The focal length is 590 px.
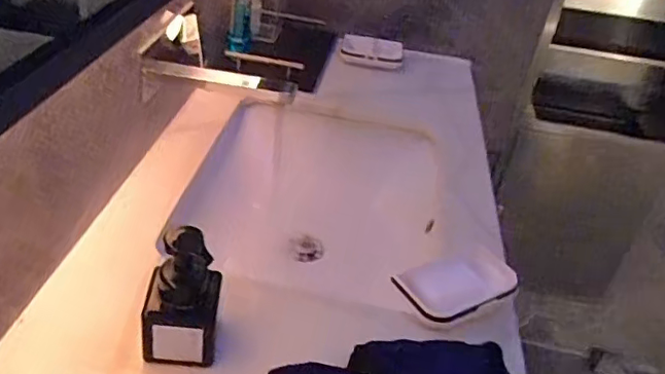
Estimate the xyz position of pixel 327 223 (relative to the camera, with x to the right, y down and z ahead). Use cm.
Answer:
(-1.0, 6.9, 112.0)

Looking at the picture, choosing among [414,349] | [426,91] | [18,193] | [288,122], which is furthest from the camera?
[426,91]

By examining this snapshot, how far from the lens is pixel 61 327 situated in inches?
22.24

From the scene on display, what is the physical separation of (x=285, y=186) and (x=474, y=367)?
1.999 feet

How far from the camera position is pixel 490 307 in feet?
2.127

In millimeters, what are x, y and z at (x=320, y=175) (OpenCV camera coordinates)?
(-23, -23, 1108)

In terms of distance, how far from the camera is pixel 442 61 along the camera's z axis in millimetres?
1342

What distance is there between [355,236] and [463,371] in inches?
22.68

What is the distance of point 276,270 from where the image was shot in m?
1.081

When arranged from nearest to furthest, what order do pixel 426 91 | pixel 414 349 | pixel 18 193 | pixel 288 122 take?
pixel 18 193, pixel 414 349, pixel 288 122, pixel 426 91

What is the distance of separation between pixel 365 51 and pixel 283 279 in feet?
1.741

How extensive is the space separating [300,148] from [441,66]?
0.423 meters

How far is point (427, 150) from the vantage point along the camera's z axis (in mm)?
1118

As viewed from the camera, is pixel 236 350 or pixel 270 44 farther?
pixel 270 44

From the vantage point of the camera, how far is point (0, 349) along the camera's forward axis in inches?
21.00

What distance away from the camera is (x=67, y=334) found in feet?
1.831

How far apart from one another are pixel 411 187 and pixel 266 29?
51.5 cm

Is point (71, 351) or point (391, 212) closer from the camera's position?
point (71, 351)

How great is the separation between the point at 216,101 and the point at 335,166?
0.975 ft

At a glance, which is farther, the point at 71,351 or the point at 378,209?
the point at 378,209

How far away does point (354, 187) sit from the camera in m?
1.115

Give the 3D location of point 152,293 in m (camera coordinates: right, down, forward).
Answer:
(-0.164, 0.098, 0.527)

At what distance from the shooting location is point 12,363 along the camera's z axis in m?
0.525
